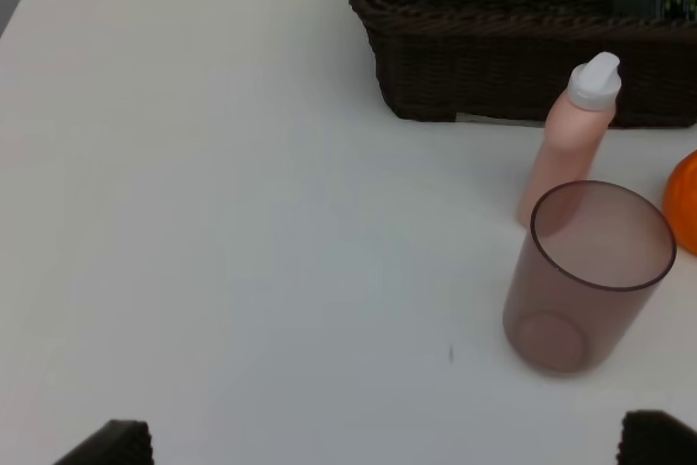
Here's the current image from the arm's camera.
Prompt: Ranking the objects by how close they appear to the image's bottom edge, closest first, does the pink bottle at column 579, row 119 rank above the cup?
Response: No.

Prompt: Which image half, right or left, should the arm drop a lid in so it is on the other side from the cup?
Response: Left.

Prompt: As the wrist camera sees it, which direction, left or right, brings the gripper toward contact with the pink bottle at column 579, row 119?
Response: Right.

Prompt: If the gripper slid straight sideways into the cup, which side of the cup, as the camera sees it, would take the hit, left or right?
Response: Left.

